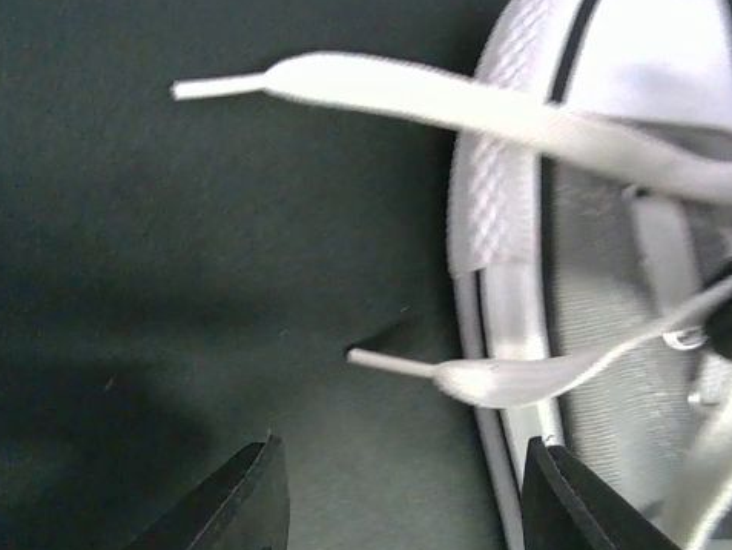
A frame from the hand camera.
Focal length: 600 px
* **foreground pick, the surface at 573,288 vs the surface at 438,49:** surface at 573,288
* **real distance the surface at 577,57 to the surface at 573,288 (cm):** 4.9
* **depth of the surface at 392,352 (cm):** 13.4
* **est. distance the surface at 126,466 to the surface at 699,386 (cm):** 11.7
* **the surface at 126,466 depth (cm):** 10.2
* **depth at the surface at 306,22 (cm):** 12.7
* **the surface at 577,57 camera depth (cm):** 12.5
* **lens-to-surface at 699,386 distance (cm):** 12.9
